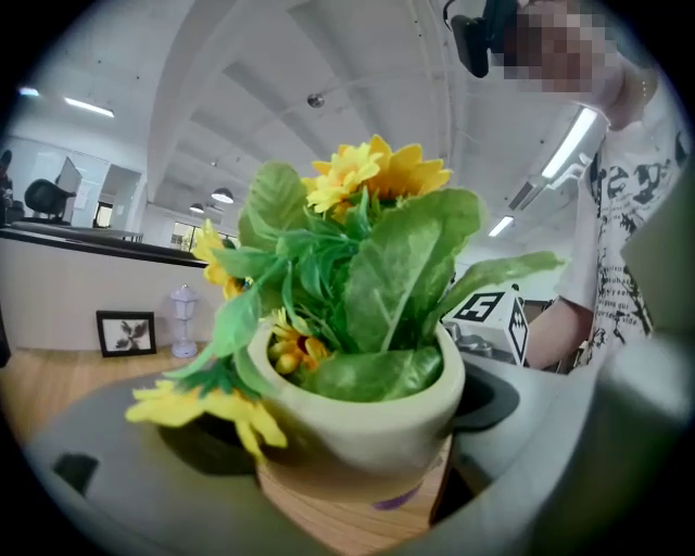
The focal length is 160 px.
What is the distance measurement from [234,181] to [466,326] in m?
5.826

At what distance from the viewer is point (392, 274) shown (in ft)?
0.247

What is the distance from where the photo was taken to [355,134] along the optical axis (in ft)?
8.128

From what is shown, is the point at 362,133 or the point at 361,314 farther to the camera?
the point at 362,133

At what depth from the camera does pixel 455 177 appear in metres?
2.673

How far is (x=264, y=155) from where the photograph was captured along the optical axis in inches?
122.24

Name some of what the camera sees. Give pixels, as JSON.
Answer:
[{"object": "white ceiling", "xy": [272, 65]}]

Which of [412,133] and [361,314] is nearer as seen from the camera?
[361,314]

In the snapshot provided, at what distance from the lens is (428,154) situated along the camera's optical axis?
2.421m

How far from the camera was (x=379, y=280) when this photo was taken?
76 mm

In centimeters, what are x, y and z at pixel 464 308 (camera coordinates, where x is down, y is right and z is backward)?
(4.0, 14.0, -17.2)

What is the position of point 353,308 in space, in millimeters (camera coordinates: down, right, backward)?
(16, 3, -79)

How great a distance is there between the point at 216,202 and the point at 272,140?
343.4cm

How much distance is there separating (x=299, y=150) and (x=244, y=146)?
4.148 ft

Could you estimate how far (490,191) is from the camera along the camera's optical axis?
265.0 cm

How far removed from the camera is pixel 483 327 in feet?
0.410

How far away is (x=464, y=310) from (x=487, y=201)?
4.558m
